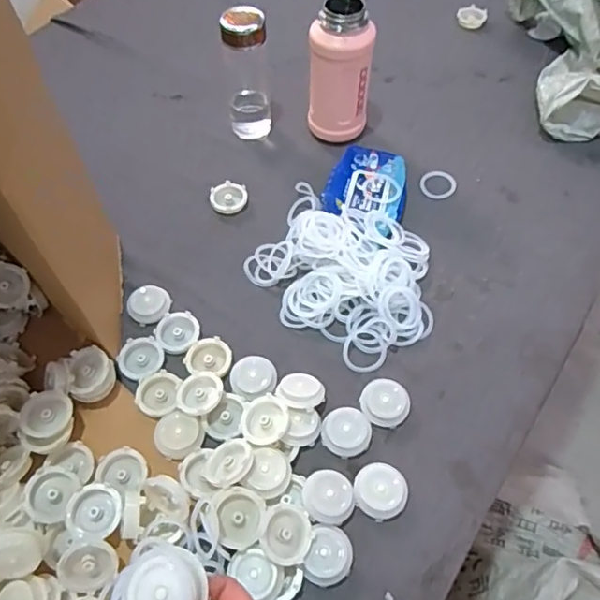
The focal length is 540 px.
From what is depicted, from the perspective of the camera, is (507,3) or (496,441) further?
(507,3)

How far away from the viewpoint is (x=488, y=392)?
68.4 cm

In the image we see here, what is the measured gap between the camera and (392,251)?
0.76m

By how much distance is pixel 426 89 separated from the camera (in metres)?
1.03

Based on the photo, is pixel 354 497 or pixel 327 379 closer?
pixel 354 497

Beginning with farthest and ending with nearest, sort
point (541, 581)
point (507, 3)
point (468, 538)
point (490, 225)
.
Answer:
1. point (507, 3)
2. point (490, 225)
3. point (541, 581)
4. point (468, 538)

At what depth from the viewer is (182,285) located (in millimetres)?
782

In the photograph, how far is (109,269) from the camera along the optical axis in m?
0.74

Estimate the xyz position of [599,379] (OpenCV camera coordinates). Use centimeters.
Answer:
(80.9, 21.6, 148.1)

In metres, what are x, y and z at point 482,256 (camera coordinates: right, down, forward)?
(0.271, -0.064, 0.811)

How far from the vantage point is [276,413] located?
631mm

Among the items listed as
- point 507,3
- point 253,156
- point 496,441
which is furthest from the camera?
point 507,3

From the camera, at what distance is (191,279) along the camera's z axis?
787mm

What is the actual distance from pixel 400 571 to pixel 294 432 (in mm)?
183

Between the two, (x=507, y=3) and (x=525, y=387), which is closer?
(x=525, y=387)

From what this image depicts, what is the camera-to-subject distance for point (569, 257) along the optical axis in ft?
2.63

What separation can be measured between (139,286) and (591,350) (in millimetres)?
1296

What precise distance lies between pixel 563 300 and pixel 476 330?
132 millimetres

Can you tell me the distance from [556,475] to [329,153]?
0.88m

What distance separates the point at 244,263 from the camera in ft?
2.62

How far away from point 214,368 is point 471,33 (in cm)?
91.5

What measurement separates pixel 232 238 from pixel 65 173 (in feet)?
0.89

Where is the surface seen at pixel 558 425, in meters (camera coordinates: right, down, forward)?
(0.671, 0.327, 1.419)
